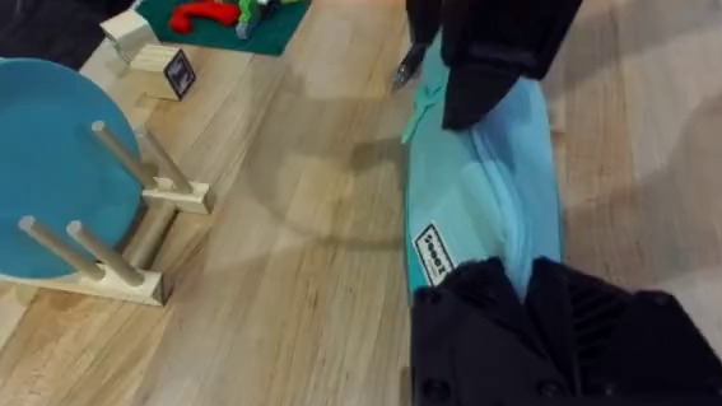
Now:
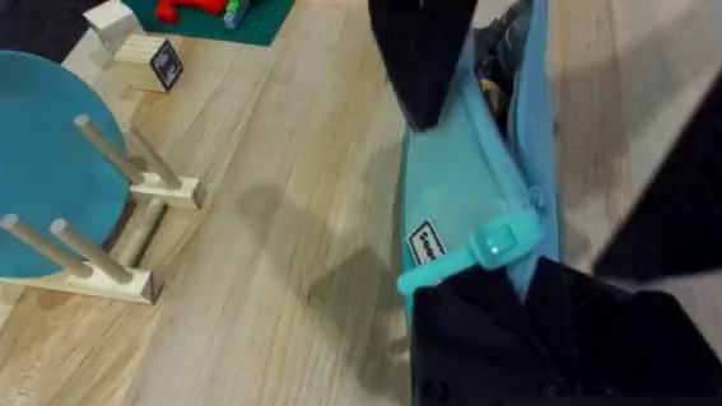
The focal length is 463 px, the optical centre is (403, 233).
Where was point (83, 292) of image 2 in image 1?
[95, 293]
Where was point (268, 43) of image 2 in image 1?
[278, 53]
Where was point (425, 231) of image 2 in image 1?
[430, 233]
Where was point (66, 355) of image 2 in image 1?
[78, 355]
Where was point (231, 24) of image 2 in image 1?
[243, 35]
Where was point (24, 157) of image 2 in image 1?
[42, 160]
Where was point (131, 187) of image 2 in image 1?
[144, 192]
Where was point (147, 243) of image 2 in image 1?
[158, 246]
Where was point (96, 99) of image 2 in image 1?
[110, 104]
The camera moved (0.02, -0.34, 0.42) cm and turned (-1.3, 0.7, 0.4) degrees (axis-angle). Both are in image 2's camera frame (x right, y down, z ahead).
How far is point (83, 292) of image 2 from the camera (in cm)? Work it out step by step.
Match in image 1: (95, 293)
Lens distortion: small
Corrected for the turn = (95, 293) rotated by (1.3, -0.7, -0.4) degrees = (88, 285)
Disparity in y = 285 - 292 = -7 px, too small to triangulate
Depth by eye ~ 27.1 cm
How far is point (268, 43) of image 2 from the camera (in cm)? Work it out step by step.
Match in image 1: (278, 53)
Lens distortion: small
Corrected for the turn = (278, 53) rotated by (1.3, -0.7, -0.4) degrees = (269, 41)
Disparity in y = 41 - 43 = -2 px, too small to triangulate
Depth by eye ~ 38.7 cm
